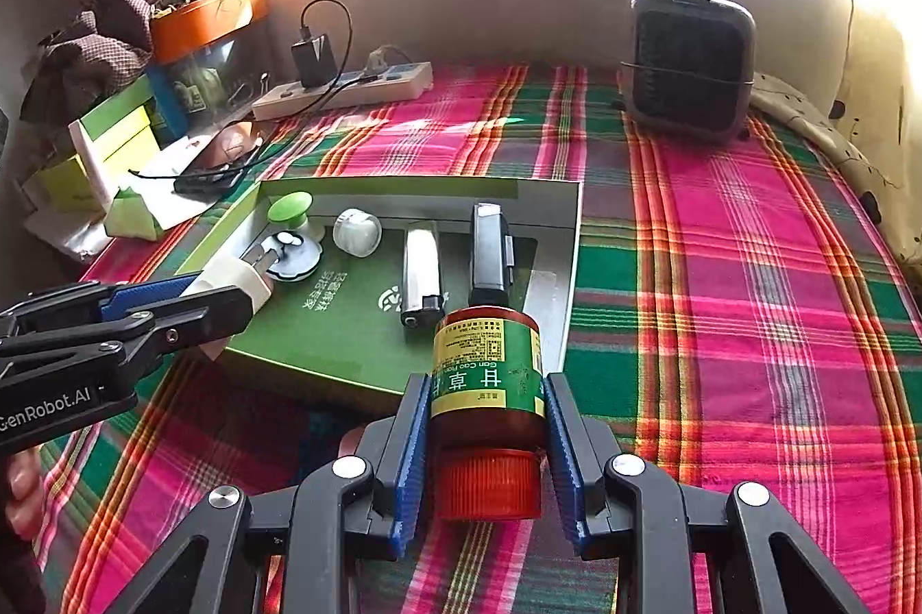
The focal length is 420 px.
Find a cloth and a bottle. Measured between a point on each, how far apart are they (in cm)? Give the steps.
Cloth: pixel (746, 332), depth ≈ 19.1 cm
Bottle: pixel (487, 427), depth ≈ 9.6 cm
Offset across the image ≈ 13.9 cm
Depth offset = 19.1 − 9.6 = 9.5 cm
Distance = √(offset across the image² + depth offset²) = √(13.9² + 9.5²) = 16.8 cm
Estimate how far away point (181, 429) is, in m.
0.18
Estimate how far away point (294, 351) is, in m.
0.21
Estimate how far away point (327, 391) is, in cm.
16.9
